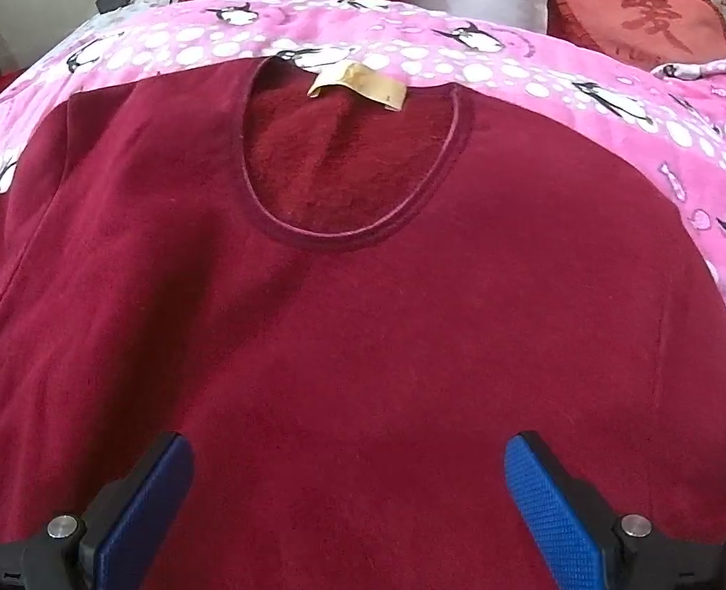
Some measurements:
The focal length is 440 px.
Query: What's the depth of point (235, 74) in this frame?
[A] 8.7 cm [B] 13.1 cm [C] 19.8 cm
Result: [C]
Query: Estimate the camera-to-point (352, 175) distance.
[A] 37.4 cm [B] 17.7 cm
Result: [B]
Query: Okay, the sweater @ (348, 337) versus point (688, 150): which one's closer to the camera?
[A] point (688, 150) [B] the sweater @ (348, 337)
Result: [B]
